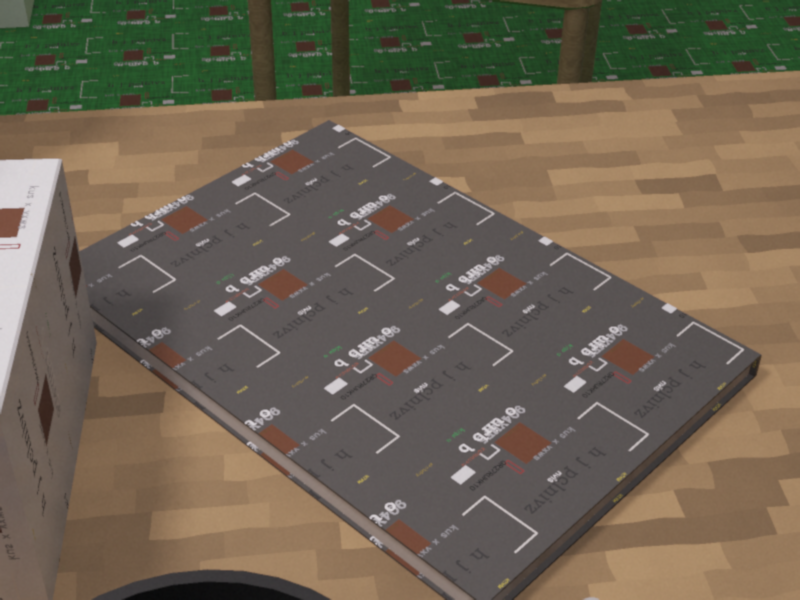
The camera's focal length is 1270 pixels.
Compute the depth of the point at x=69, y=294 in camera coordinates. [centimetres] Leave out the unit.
40.3
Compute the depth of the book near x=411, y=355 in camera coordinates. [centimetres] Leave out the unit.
43.1
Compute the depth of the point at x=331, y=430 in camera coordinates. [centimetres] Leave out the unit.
40.3
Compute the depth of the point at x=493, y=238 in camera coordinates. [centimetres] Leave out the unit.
48.1
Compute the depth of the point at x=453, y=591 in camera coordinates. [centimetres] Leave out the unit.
36.5
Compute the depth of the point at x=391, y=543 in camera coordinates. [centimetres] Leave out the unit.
37.7
